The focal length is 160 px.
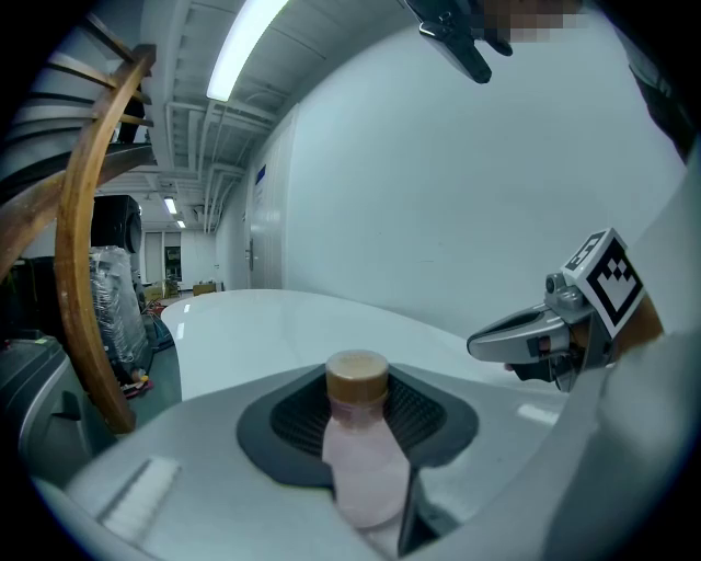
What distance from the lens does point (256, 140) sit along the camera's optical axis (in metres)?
1.37

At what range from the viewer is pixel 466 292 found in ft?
1.22

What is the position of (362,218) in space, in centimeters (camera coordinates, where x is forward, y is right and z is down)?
(56.7, 2.8, -23.0)

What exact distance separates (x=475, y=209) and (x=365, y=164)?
0.41 metres

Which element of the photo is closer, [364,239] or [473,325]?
[473,325]

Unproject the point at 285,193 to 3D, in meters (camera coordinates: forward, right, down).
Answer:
(0.918, -0.430, -0.562)

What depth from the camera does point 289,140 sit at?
34.04 inches

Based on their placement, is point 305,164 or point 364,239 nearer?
point 364,239

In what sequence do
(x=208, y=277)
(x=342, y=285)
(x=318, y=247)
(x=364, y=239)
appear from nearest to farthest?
1. (x=364, y=239)
2. (x=342, y=285)
3. (x=318, y=247)
4. (x=208, y=277)

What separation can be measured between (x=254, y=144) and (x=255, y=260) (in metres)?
1.42

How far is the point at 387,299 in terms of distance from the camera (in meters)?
0.53

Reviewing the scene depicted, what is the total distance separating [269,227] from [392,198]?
3.266ft

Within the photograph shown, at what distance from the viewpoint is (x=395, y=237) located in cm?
49.0

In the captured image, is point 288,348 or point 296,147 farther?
point 296,147

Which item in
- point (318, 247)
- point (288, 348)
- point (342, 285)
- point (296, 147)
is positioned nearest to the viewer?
point (288, 348)

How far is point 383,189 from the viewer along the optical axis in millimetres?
495

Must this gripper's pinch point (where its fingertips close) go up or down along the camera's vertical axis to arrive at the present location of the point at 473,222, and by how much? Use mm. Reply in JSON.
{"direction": "up", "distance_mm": 201}

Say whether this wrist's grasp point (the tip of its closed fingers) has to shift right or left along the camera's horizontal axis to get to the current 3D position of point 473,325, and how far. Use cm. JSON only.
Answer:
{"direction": "right", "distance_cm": 29.4}

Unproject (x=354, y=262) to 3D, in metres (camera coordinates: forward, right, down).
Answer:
(0.608, 0.001, -0.077)

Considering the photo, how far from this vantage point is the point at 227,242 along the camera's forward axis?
8.434 ft

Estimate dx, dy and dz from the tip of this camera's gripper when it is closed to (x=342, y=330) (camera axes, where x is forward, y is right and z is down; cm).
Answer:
(27.1, -3.6, 5.8)

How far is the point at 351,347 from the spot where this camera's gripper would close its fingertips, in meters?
0.21

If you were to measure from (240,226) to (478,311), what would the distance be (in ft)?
7.89

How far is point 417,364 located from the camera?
0.25m

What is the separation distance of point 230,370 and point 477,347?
339 mm

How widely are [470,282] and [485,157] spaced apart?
1.061ft

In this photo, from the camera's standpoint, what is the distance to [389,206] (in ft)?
1.61
